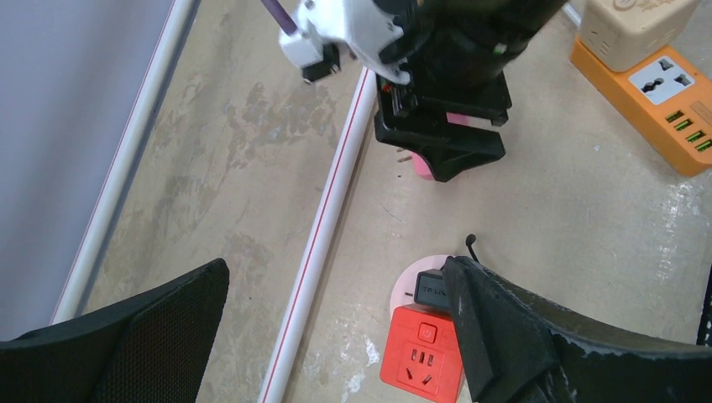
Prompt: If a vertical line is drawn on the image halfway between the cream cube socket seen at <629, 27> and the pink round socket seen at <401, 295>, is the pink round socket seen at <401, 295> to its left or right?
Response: left

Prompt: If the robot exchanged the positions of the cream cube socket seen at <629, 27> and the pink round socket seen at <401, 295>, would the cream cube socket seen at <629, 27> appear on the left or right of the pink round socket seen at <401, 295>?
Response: left

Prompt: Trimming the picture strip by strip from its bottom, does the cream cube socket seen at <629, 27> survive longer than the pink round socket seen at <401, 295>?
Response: yes

